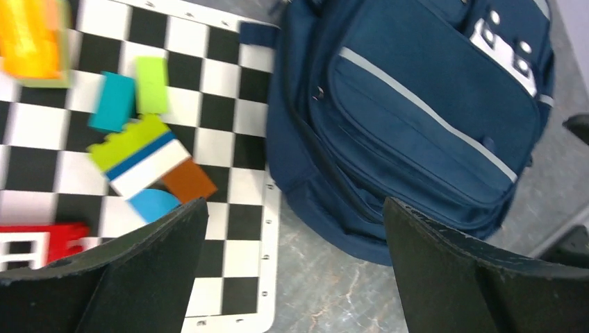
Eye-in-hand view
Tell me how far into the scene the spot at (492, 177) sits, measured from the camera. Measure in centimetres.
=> The depth is 30.4 cm.
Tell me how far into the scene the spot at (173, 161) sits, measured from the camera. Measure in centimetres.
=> The depth is 26.3 cm.
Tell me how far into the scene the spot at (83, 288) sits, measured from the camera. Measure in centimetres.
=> The depth is 6.2 cm.
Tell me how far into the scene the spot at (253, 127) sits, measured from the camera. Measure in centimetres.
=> The depth is 32.4 cm.
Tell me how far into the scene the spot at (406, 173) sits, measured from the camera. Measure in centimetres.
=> The depth is 27.7 cm.
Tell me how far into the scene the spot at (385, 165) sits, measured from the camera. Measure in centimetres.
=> The depth is 27.6 cm.
